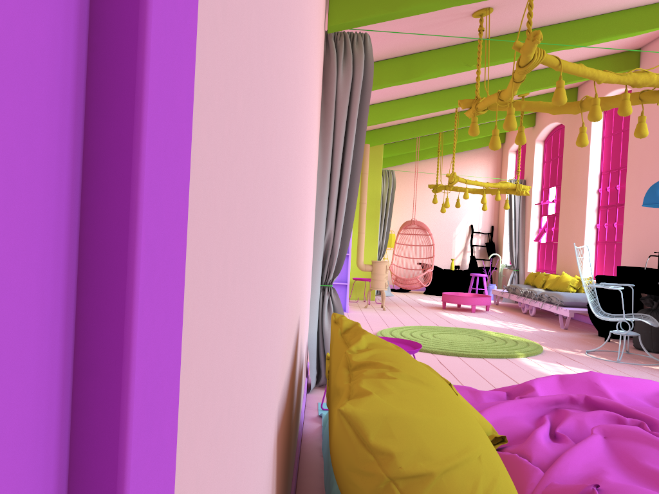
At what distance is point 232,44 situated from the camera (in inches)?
16.9

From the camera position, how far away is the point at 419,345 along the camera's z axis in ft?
12.3

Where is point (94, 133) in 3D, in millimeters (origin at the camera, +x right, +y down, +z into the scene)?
(-88, -45, 214)

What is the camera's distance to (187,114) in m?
0.28

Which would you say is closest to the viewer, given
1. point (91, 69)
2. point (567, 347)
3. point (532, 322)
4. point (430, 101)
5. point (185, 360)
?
point (91, 69)

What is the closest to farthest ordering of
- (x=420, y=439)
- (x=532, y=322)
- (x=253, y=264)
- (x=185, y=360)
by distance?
(x=185, y=360) < (x=253, y=264) < (x=420, y=439) < (x=532, y=322)

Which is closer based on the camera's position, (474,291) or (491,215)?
(474,291)

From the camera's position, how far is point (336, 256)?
442cm

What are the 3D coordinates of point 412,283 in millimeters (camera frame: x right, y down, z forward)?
(1515, 545, 10455)

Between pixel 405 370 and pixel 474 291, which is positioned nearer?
pixel 405 370

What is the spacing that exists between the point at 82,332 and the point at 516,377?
5164mm

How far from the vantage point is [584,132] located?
4863 mm

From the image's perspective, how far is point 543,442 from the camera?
208cm

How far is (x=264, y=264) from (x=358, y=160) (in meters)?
3.83

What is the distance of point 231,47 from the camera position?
1.39 feet

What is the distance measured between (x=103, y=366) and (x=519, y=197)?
1314 cm

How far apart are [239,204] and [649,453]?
6.86 ft

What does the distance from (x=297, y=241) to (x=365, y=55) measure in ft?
10.8

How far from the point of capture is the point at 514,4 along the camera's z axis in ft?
17.4

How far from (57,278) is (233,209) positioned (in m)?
0.28

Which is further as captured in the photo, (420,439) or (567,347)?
(567,347)

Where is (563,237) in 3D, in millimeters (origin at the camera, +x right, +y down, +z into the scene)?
(4313, -294, 10522)

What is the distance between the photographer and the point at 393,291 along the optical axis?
13.7 meters
